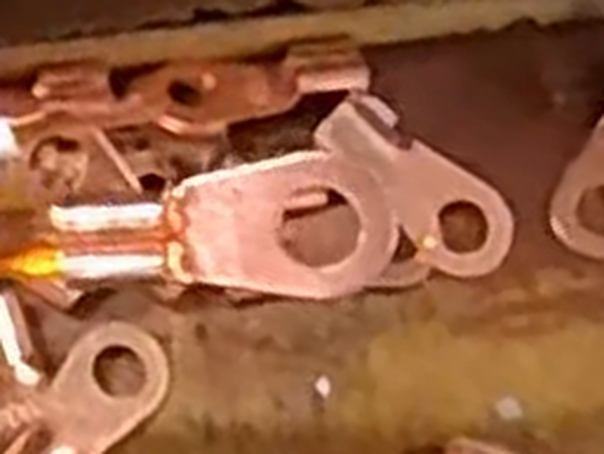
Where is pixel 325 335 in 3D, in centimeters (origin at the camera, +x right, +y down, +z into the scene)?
(0.4, 2.0, 33.4)

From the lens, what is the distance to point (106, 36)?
340 millimetres

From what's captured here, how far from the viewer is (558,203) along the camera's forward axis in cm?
34.3

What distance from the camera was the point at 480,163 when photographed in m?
0.345

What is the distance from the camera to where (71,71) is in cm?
34.7

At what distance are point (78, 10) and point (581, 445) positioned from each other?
12.5cm

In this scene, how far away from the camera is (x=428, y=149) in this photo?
34.3cm

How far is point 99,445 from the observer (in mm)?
319

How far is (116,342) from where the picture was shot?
327 mm

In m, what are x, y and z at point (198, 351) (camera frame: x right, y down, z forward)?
(-0.019, 0.023, 0.331)

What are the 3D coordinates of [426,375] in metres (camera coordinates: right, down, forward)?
(0.023, 0.028, 0.332)

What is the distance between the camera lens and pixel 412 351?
33.4 centimetres

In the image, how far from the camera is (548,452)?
328 millimetres
